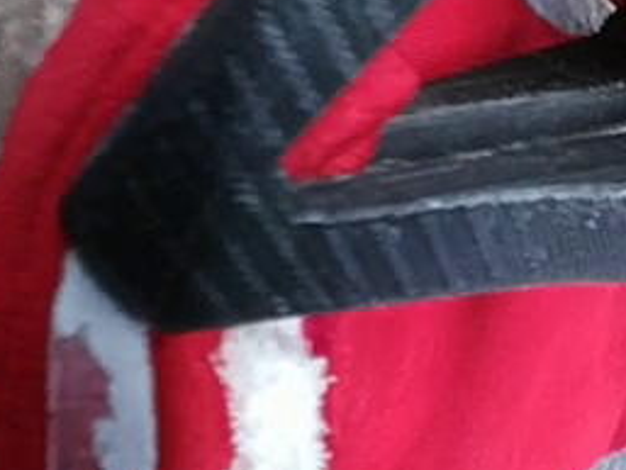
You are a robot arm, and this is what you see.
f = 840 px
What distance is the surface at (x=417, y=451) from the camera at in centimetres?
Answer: 11.6 cm.
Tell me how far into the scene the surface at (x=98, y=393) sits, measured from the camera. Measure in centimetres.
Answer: 6.8 cm.
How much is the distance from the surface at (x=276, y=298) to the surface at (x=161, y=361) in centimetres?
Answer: 1.3 cm.
